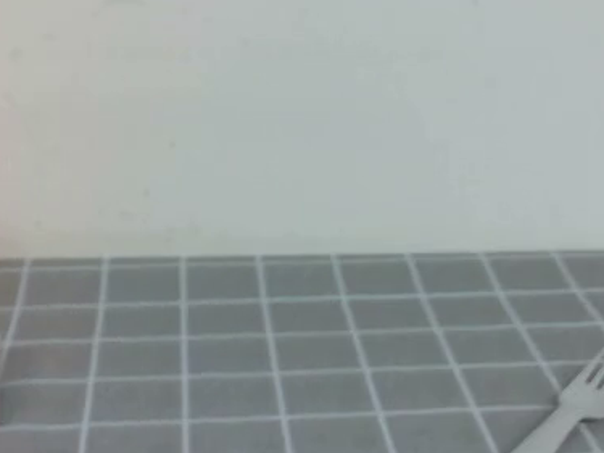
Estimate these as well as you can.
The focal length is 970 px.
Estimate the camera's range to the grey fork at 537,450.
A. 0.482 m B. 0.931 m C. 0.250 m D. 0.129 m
A.
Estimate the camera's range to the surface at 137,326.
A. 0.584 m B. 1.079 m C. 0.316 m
A.
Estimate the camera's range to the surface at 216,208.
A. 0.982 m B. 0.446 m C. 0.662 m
C.
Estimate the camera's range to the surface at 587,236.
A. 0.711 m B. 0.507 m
A.
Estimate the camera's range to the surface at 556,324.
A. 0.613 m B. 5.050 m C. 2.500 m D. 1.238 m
A.
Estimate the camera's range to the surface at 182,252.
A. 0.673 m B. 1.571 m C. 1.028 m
A.
